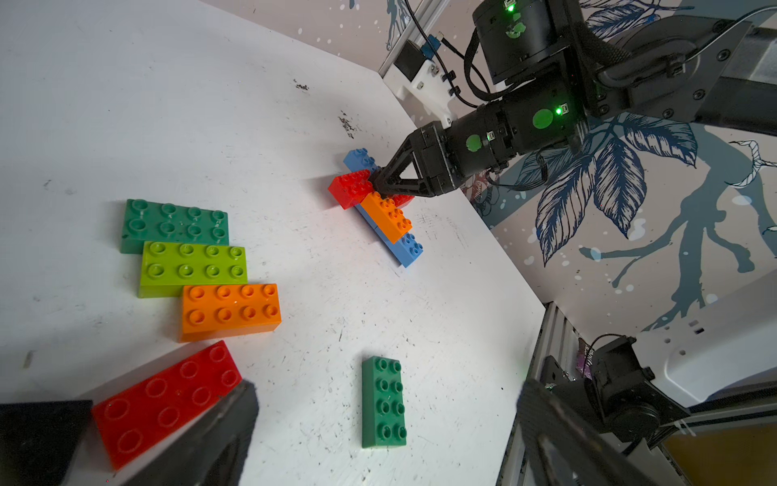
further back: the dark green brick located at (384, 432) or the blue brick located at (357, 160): the blue brick
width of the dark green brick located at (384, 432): 3.5 centimetres
